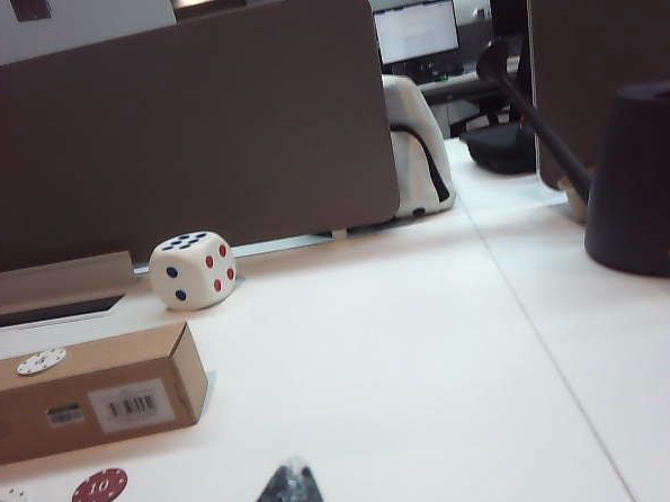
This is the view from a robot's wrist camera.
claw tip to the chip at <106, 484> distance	34.7 centimetres
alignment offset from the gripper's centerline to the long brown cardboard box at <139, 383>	left: 15.7 centimetres / down: 20.9 centimetres
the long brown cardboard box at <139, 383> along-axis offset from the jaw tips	23.5 centimetres
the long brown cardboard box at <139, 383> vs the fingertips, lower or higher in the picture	higher
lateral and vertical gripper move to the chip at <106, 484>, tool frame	left: 16.7 centimetres / down: 25.0 centimetres
